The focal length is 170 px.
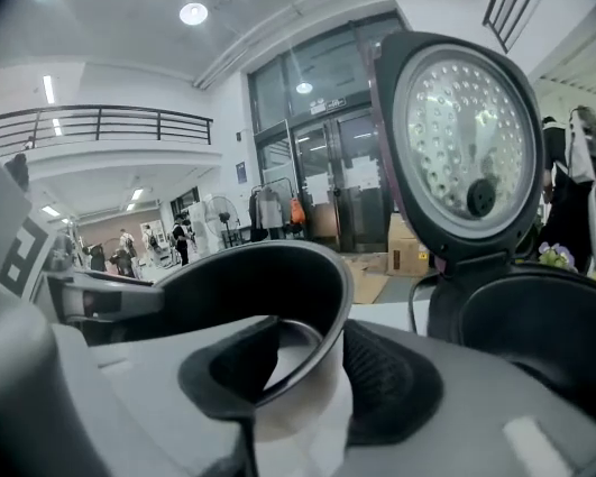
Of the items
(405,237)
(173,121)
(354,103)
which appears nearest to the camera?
(405,237)

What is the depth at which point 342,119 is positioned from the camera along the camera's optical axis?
244.7 cm

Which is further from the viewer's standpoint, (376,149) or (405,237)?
(376,149)

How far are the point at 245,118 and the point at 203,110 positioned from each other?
56.50 inches

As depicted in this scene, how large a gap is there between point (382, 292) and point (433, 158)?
180.5 centimetres

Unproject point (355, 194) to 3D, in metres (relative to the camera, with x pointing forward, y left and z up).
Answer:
(2.702, -0.960, 0.740)

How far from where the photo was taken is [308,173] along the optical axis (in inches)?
120.61

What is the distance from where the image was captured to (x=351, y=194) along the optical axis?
2734mm

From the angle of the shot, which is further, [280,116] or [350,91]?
[280,116]

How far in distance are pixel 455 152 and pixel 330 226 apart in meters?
3.001

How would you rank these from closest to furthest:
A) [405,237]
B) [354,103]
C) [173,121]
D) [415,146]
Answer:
[415,146], [405,237], [354,103], [173,121]

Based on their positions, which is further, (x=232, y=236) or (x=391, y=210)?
(x=232, y=236)

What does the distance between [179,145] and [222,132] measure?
110.5cm

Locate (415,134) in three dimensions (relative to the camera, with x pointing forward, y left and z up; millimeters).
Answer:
(130, -116, 105)

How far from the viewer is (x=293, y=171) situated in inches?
124.96

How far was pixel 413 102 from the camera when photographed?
0.387ft

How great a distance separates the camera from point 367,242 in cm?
280.4

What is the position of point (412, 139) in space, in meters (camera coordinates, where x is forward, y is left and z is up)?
(0.132, -0.112, 0.098)

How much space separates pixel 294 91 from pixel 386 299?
3.895 metres

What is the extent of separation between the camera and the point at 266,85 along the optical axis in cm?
304.7

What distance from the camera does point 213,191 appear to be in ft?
13.609

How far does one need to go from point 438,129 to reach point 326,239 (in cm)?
311.5

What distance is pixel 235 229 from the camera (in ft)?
11.917
